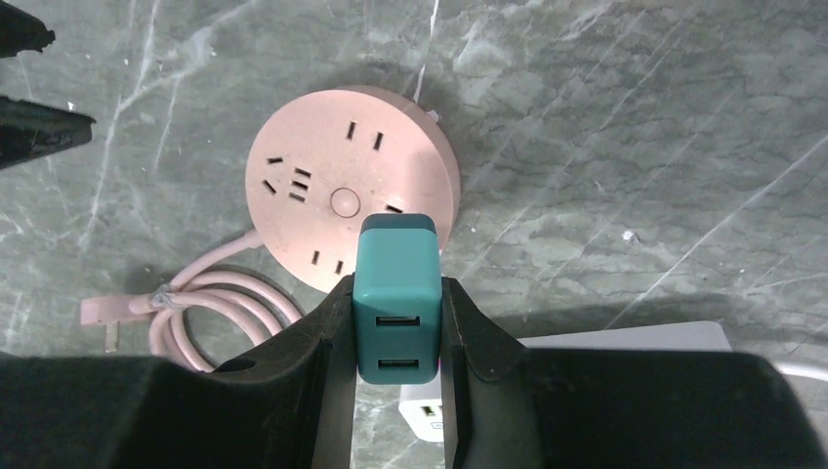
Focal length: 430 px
Input: If a depth image from this camera shows near things brighter, would the teal plug appear brighter than the round pink socket hub?
Output: yes
Input: Treating the image as a 2D array with row 0 at the bottom, is the teal plug in a higher-numbered row than the round pink socket hub?
Output: no
